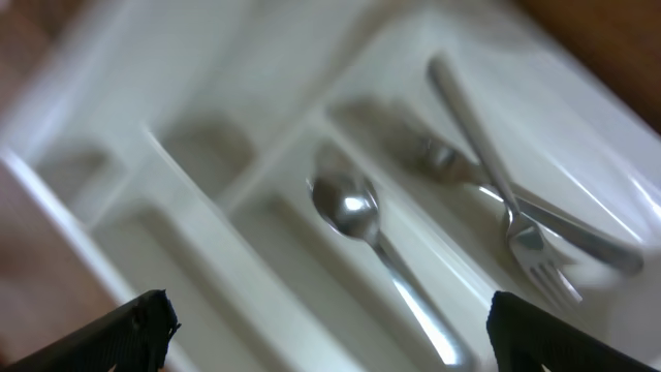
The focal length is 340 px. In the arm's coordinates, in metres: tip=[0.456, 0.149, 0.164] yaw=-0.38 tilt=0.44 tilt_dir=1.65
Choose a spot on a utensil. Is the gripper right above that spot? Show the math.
Utensil: at (531, 248)
Going straight down, the gripper lands at: (369, 227)
Offset right in the image ~ 0.108 m
Offset up in the image ~ -0.011 m
Image right, in the arm's axes = (cos(yaw), sin(yaw)) = (cos(-0.38), sin(-0.38)) = (0.929, -0.371)
Image up, in the arm's axes = (-sin(yaw), cos(yaw)) = (0.371, 0.929)
Move = offset right * image right + offset up * image up = 0.108 * (0.929, -0.371) + (-0.011) * (0.371, 0.929) = (0.096, -0.050) m
Target = tip + move = (0.456, 0.149) + (0.096, -0.050) = (0.552, 0.099) m
Length of the move = sqrt(0.096**2 + (-0.050)**2) = 0.108 m
Lined up (within 0.02 m)? 0.108 >= 0.02, so no
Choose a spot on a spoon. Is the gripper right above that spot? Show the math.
Spoon: at (345, 202)
Going straight down, the gripper lands at: (369, 227)
Offset right in the image ~ -0.017 m
Offset up in the image ~ 0.018 m
Image right, in the arm's axes = (cos(yaw), sin(yaw)) = (cos(-0.38), sin(-0.38)) = (0.929, -0.371)
Image up, in the arm's axes = (-sin(yaw), cos(yaw)) = (0.371, 0.929)
Move = offset right * image right + offset up * image up = -0.017 * (0.929, -0.371) + 0.018 * (0.371, 0.929) = (-0.009, 0.023) m
Target = tip + move = (0.456, 0.149) + (-0.009, 0.023) = (0.447, 0.172) m
Length of the move = sqrt((-0.009)**2 + 0.023**2) = 0.025 m
Lined up (within 0.02 m)? 0.025 >= 0.02, so no
